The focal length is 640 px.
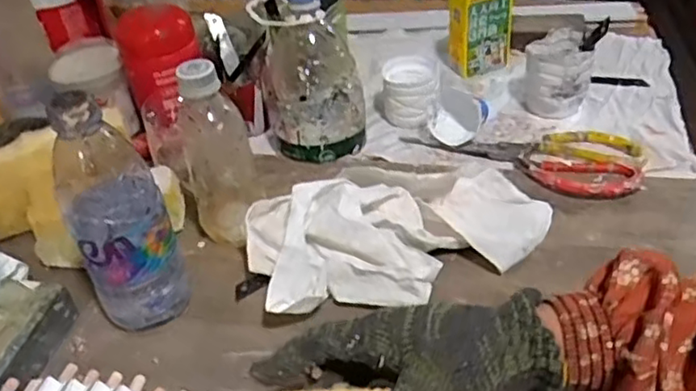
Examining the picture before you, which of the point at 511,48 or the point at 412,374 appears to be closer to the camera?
the point at 412,374

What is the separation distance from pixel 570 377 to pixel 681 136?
417 millimetres

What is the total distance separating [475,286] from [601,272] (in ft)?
0.527

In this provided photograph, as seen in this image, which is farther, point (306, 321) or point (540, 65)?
point (540, 65)

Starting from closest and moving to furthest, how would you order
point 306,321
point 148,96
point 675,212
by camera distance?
1. point 306,321
2. point 675,212
3. point 148,96

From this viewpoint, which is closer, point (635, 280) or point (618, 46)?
point (635, 280)

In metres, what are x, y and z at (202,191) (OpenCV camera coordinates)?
(-0.121, -0.003, 0.536)

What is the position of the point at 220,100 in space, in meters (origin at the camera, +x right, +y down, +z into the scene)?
(-0.099, -0.074, 0.502)

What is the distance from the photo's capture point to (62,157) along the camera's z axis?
418 millimetres

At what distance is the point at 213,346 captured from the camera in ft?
1.624

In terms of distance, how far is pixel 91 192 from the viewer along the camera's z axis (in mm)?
428

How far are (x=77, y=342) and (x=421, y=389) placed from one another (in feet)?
1.020

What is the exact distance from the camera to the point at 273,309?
0.474m

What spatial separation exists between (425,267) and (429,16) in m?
0.485

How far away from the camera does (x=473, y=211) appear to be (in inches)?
22.53

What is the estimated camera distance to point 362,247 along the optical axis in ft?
1.633

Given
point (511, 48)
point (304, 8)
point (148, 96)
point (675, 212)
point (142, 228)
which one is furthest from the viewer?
point (511, 48)

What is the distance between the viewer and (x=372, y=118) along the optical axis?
72.3cm

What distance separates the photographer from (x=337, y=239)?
501 millimetres

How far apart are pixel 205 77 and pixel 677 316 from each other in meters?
0.349

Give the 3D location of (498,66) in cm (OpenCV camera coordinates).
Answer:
(18.2, -15.6, 78.1)

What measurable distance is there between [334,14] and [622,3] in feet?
1.326

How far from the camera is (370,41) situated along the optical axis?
852 mm
